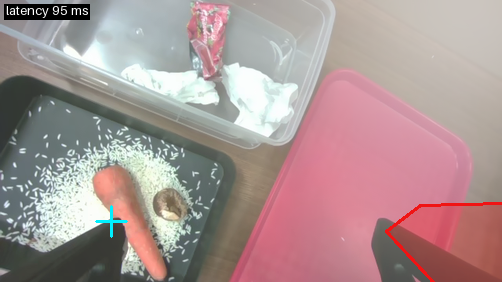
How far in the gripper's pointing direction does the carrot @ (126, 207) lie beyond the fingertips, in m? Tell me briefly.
Still 0.149 m.
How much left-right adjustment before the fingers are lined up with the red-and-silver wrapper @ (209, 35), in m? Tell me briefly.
Approximately 0.057 m left.
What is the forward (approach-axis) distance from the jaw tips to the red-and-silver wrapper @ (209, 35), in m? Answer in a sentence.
I'd say 0.300 m.
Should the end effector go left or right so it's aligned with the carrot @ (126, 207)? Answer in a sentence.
The answer is left.
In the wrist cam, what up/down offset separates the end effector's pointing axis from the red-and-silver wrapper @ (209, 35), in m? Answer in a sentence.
The red-and-silver wrapper @ (209, 35) is 0.050 m up.
